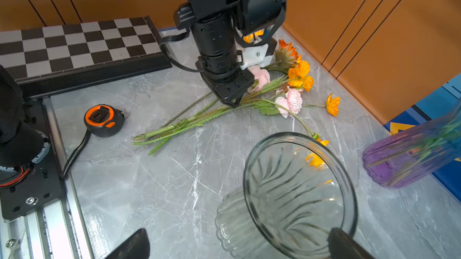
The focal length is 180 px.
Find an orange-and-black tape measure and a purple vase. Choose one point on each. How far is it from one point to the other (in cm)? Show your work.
Orange-and-black tape measure: at (103, 119), depth ~ 33.4 cm
Purple vase: at (410, 154), depth ~ 36.4 cm
Offset in the image plane ~ 59.8 cm
Depth offset = 36.4 - 33.4 = 3.0 cm
Total distance = sqrt(offset in the image plane**2 + depth offset**2) = sqrt(59.8**2 + 3.0**2) = 59.9 cm
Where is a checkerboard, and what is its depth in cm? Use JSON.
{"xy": [35, 53], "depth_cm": 36.8}
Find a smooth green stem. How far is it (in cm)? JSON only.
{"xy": [299, 119], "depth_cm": 47.4}
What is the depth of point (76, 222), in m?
0.280
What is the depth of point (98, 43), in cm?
41.4
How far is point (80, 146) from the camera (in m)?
0.330
